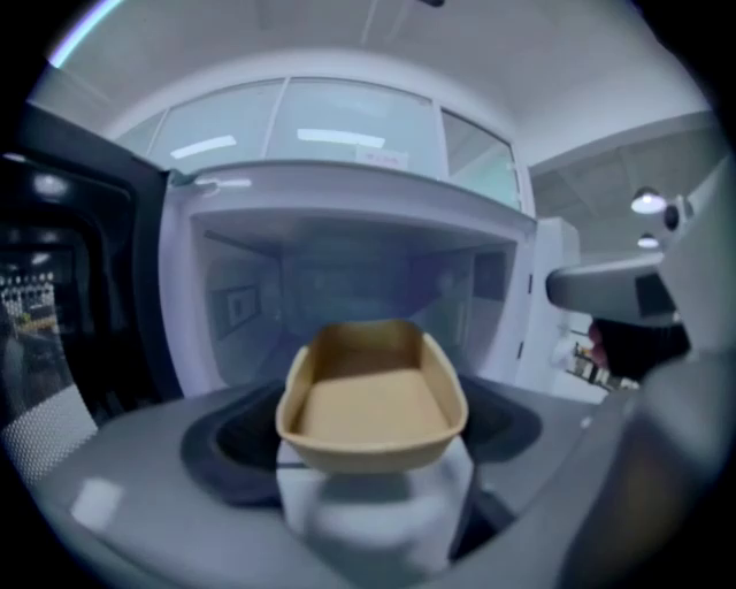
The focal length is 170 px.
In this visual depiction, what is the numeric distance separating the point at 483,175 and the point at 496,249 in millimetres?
1848

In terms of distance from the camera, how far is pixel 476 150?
3.942 feet

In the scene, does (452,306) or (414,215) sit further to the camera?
(452,306)

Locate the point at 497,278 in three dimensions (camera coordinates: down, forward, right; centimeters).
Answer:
(-1.8, 16.7, 14.1)

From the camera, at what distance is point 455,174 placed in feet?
4.217

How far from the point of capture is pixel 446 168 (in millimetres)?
911

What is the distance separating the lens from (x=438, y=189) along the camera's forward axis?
0.355 feet

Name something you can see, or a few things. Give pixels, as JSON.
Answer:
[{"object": "white microwave", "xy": [344, 276]}, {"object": "container", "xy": [372, 396]}]

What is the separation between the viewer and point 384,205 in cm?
10.4

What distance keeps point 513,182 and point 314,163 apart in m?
1.958

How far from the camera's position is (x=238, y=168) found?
0.078 m

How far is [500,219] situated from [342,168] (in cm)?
13.9

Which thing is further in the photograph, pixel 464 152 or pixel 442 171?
pixel 464 152

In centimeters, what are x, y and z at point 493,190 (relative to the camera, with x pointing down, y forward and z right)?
(-99.6, 129.5, 117.5)

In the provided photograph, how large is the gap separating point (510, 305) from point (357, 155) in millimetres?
1049

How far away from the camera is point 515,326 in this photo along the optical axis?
6.14 inches

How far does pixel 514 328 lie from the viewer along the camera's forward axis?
15.7 cm

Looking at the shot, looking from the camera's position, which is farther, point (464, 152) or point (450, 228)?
point (464, 152)
